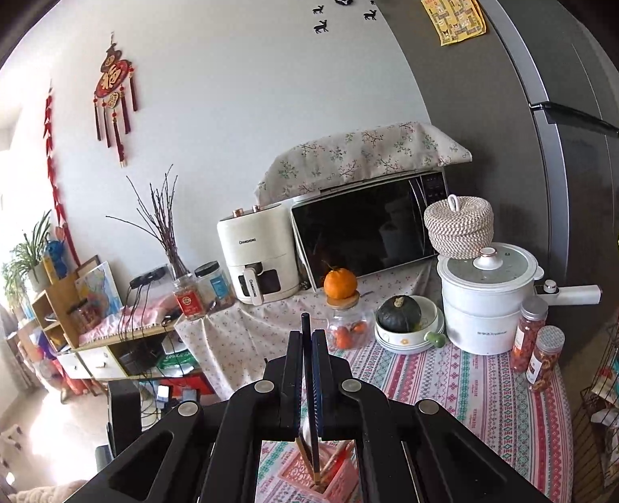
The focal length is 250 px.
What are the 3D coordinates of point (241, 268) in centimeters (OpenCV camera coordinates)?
(-20.8, 5.1, 74.2)

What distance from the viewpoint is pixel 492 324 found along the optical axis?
0.36 metres

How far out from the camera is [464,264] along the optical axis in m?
0.45

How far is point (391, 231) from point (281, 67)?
2.592 ft

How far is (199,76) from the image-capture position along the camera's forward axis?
0.81m

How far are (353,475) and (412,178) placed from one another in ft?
2.20

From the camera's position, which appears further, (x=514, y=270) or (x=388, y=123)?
(x=388, y=123)

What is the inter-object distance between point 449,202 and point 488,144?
0.30m

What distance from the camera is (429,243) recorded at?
0.66m

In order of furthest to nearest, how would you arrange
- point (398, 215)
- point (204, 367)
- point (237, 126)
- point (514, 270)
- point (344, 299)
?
point (237, 126) → point (204, 367) → point (398, 215) → point (344, 299) → point (514, 270)

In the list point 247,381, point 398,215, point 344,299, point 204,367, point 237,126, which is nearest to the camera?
point 344,299

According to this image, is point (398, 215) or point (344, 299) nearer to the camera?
point (344, 299)

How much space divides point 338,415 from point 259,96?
105.1 centimetres

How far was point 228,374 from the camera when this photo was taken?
0.75 m

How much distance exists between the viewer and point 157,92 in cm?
81.4

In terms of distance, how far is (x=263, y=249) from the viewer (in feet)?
2.39

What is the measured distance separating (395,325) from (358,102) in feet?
2.72

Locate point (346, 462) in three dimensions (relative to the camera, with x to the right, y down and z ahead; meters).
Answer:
(0.047, 0.259, 0.221)

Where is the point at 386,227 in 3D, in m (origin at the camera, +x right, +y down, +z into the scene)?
(0.210, -0.068, 0.660)

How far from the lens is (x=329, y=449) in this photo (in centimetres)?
25.1

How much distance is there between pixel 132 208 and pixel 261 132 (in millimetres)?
692

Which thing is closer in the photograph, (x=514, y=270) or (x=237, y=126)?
(x=514, y=270)

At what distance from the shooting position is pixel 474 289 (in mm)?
363
